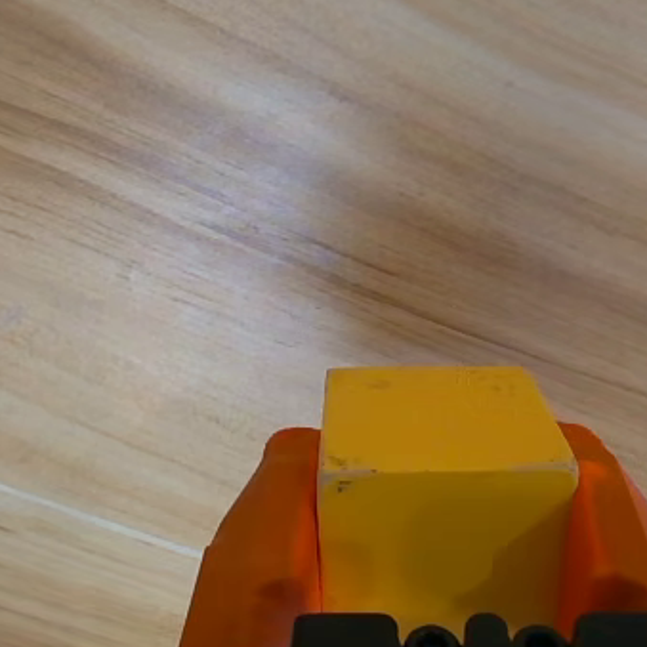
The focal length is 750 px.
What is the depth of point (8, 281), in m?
0.192
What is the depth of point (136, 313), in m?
0.197
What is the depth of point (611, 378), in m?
0.210
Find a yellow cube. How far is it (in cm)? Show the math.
Location: (449, 474)
Edges: (319, 502), (569, 502)
Size in pixels = 569 - 319 = 250 px
Physical size ~ 3.9 cm
Distance = focal length * physical size / size in pixels = 750 * 3.9 / 250 = 11.7 cm
